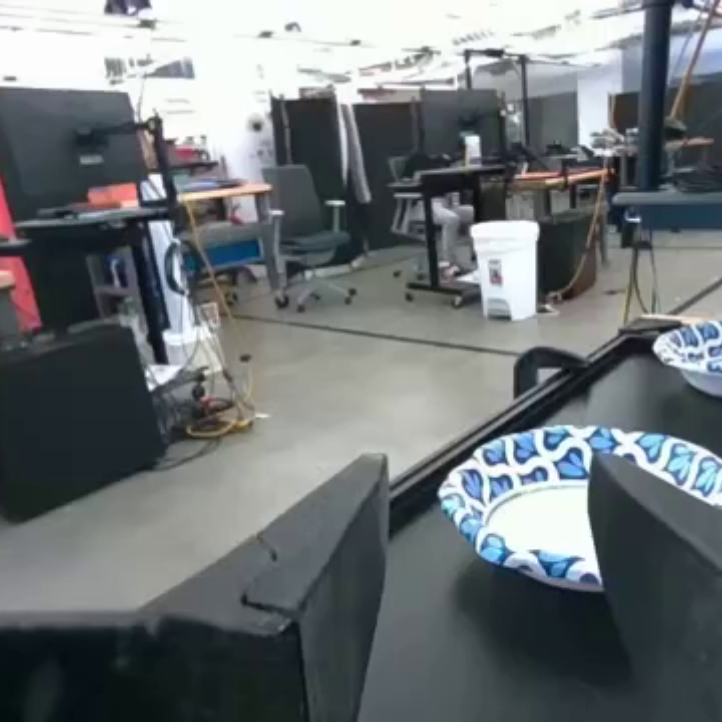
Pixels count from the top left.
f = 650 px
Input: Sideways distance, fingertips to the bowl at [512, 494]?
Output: right 4.6 cm
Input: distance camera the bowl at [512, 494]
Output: around 45.8 cm
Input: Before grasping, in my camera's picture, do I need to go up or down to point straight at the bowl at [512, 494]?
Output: down
